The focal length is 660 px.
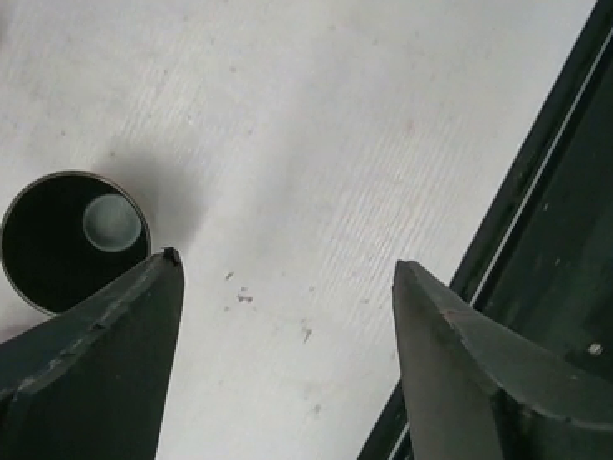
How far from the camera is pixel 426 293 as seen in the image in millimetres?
119

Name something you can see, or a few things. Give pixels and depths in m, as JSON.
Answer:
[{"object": "small black cup", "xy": [68, 241], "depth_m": 0.347}]

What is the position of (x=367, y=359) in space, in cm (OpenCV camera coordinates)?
(3.7, 7.8, 40.0)

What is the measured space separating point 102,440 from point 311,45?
0.30 metres

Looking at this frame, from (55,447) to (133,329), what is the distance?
34 mm

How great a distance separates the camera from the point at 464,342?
95mm

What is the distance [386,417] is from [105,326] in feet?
1.09

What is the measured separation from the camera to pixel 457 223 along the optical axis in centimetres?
39.2

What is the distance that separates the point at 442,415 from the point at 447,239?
0.992 ft

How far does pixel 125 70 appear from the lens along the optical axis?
0.36 meters

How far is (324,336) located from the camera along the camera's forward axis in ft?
1.30

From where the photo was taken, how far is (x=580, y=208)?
0.40 m

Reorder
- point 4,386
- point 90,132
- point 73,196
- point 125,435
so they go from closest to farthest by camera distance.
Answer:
1. point 4,386
2. point 125,435
3. point 73,196
4. point 90,132

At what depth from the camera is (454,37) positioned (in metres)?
0.38

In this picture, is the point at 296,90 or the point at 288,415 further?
the point at 288,415

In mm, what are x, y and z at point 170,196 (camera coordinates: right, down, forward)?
(-78, -19, 375)

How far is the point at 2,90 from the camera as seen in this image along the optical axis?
1.173 ft

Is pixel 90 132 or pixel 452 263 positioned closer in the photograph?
pixel 90 132
